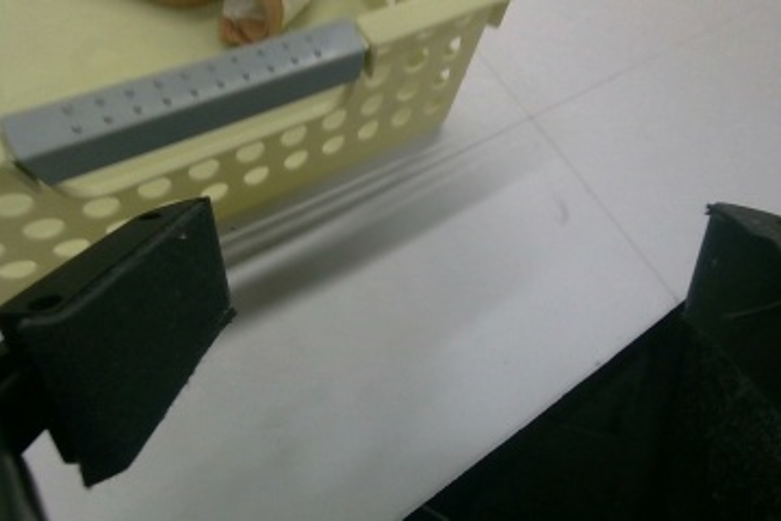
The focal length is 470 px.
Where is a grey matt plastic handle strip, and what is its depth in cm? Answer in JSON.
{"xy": [183, 98], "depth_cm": 10.0}
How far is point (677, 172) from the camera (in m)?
0.229
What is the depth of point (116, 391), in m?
0.062
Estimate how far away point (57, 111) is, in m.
0.094
